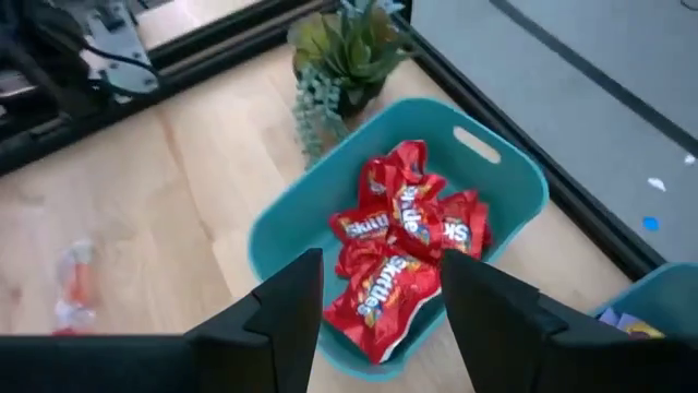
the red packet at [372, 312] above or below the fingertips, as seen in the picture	below
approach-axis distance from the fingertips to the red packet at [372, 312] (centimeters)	12.4
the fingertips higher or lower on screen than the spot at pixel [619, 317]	higher
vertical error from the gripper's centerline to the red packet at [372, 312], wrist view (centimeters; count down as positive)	11.8
